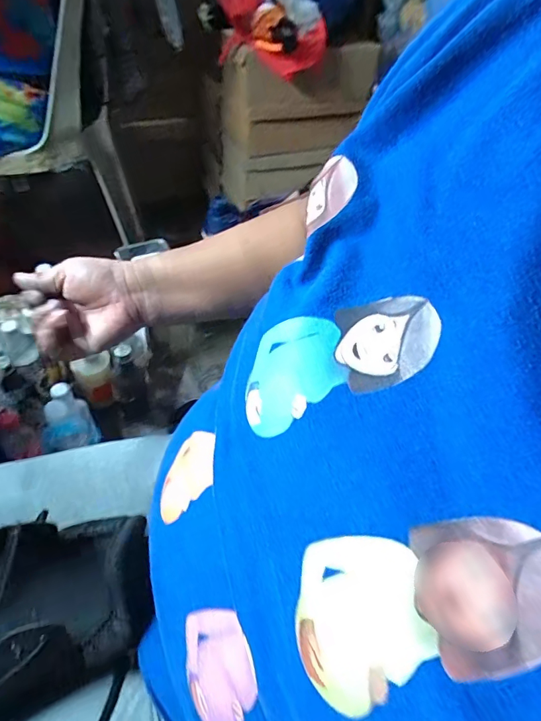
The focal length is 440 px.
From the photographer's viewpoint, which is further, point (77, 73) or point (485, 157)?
point (77, 73)

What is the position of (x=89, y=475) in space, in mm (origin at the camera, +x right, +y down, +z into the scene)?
(-169, 107, 392)

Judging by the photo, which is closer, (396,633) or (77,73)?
(396,633)

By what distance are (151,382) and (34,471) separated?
0.573 metres

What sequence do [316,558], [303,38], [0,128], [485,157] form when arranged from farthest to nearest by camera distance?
[303,38] → [0,128] → [485,157] → [316,558]

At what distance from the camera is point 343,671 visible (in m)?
0.137

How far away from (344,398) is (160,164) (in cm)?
145.9

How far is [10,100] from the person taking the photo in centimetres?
76.0

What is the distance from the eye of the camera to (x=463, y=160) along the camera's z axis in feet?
0.606

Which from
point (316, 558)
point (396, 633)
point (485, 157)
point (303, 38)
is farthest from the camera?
point (303, 38)

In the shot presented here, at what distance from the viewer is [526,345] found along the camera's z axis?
0.147m

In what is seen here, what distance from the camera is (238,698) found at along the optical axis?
19.1 centimetres

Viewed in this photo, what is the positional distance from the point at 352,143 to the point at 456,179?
6.4 cm

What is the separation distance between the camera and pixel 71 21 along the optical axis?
718 millimetres

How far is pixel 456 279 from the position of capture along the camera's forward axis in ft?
0.576

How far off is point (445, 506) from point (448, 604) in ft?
0.096

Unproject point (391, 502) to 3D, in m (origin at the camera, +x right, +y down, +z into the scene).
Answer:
(0.041, 0.050, 0.152)

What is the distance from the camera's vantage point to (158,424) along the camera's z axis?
36.89 inches

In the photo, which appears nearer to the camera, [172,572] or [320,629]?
[320,629]

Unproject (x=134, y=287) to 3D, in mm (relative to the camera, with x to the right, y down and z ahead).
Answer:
(-123, -64, 391)

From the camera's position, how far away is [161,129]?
1.338 m

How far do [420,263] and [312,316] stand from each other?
49 millimetres

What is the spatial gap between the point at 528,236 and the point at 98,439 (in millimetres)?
829
